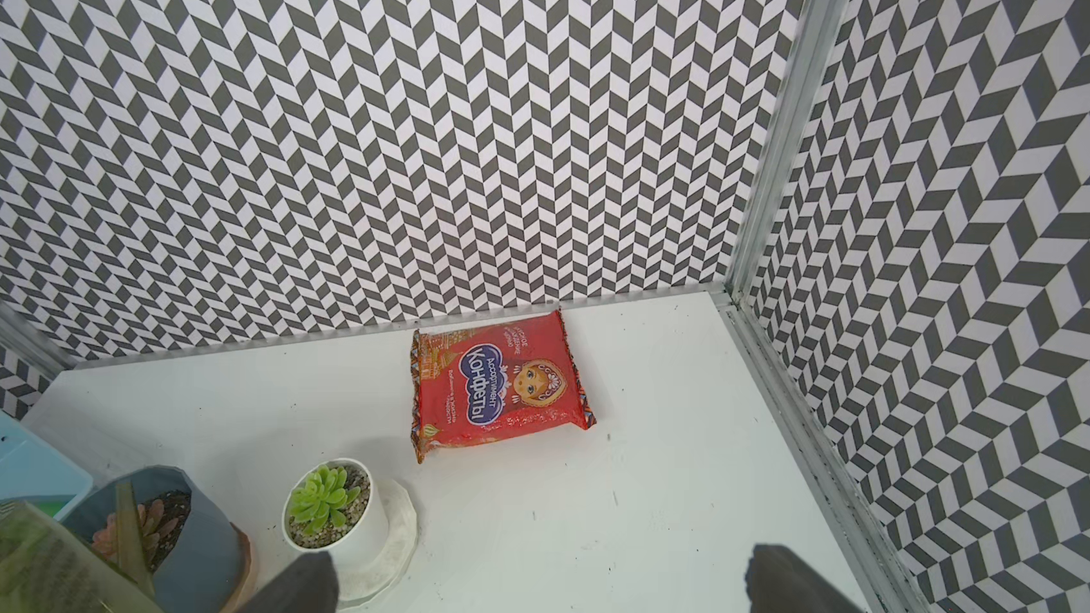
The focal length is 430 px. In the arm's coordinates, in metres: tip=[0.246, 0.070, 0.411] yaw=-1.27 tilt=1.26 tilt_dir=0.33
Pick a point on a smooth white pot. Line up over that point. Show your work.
Smooth white pot: at (356, 549)
Going straight down, the gripper lands: below the image
Offset right in the image ≈ -0.182 m
Offset up in the image ≈ 0.120 m
Image right, in the arm's axes = (cos(yaw), sin(yaw)) = (cos(-1.27), sin(-1.27)) = (0.296, -0.955)
Image up, in the arm's axes = (-sin(yaw), cos(yaw)) = (0.955, 0.296)
Move = offset right × image right + offset up × image up = -0.182 × (0.296, -0.955) + 0.120 × (0.955, 0.296) = (0.061, 0.209) m
New position = tip + move = (0.246, 0.070) + (0.061, 0.209) = (0.307, 0.279) m
Distance to move = √(0.061² + 0.209²) = 0.218 m
Already lined up (within 0.02 m)? 0.218 ≥ 0.02, so no
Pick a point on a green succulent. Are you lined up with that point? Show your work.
Green succulent: at (322, 496)
Going straight down, the gripper lands: below the image
Offset right in the image ≈ -0.213 m
Offset up in the image ≈ 0.154 m
Image right, in the arm's axes = (cos(yaw), sin(yaw)) = (cos(-1.27), sin(-1.27)) = (0.296, -0.955)
Image up, in the arm's axes = (-sin(yaw), cos(yaw)) = (0.955, 0.296)
Move = offset right × image right + offset up × image up = -0.213 × (0.296, -0.955) + 0.154 × (0.955, 0.296) = (0.084, 0.249) m
New position = tip + move = (0.246, 0.070) + (0.084, 0.249) = (0.330, 0.319) m
Distance to move = √(0.084² + 0.249²) = 0.263 m
Lined up (within 0.02 m)? 0.263 ≥ 0.02, so no
